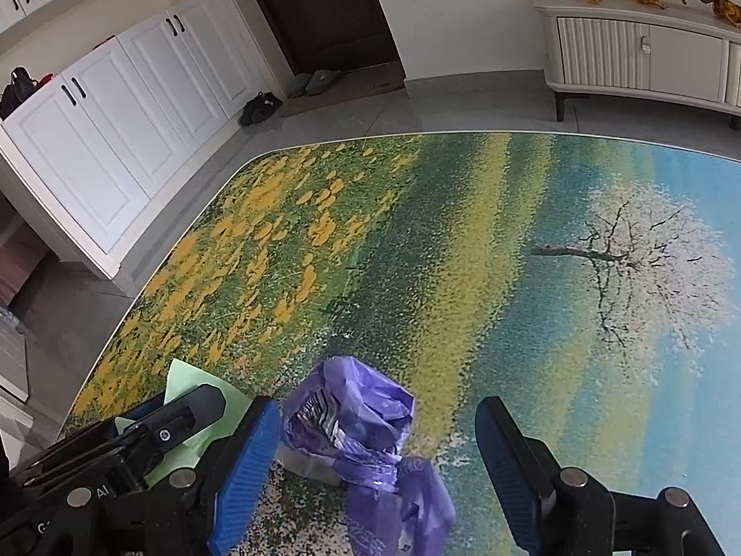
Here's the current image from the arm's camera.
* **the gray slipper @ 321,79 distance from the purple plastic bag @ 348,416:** 221.5 centimetres
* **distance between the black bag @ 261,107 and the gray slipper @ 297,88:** 25.2 centimetres
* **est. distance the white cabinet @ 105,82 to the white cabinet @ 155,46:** 36.9 centimetres
